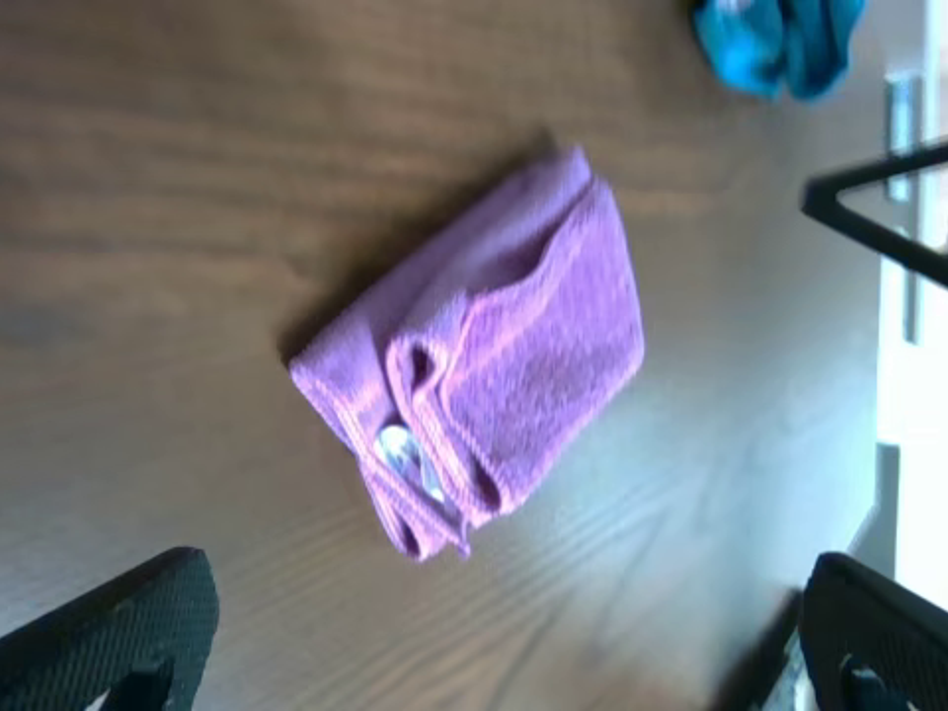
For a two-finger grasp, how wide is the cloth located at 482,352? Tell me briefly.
Looks like 9.1 centimetres.

